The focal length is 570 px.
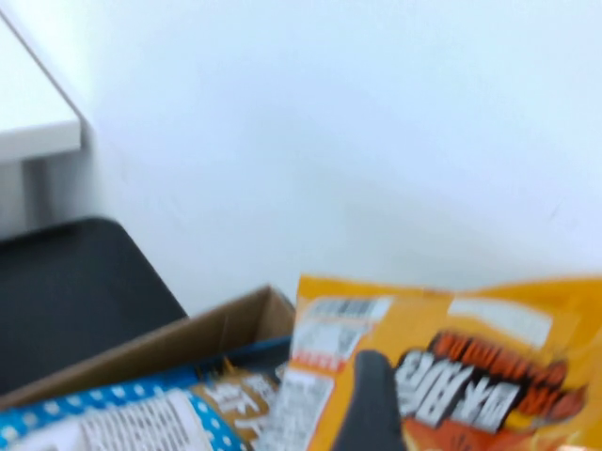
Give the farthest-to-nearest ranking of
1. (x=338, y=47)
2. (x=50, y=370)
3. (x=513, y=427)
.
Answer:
(x=50, y=370), (x=338, y=47), (x=513, y=427)

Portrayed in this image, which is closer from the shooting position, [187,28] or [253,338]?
[187,28]

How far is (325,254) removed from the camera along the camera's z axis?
35.8 centimetres

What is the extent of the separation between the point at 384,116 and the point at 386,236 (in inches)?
2.61

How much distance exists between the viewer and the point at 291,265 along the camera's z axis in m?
0.388

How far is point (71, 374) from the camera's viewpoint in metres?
0.339

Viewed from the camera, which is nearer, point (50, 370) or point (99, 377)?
point (99, 377)

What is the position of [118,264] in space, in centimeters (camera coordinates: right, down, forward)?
(-18.0, 2.6, 56.9)

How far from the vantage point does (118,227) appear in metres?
0.602

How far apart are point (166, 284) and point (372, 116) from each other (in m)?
0.337

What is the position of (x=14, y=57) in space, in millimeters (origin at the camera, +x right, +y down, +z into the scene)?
(-320, -203, 646)

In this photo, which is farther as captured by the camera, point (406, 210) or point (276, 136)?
point (276, 136)

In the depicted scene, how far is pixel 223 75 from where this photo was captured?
374mm

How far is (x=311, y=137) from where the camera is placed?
0.330 m

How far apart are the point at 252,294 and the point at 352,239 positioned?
101mm

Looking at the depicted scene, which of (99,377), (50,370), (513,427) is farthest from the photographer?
(50,370)

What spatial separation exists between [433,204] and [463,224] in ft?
0.060

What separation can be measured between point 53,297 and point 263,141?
281 millimetres

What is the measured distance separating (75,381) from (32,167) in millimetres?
426

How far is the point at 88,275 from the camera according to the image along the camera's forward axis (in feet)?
1.807

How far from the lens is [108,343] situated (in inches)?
19.94

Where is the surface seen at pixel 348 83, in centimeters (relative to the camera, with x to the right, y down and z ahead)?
(2.5, -8.0, 29.3)

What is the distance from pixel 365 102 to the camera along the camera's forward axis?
0.949ft
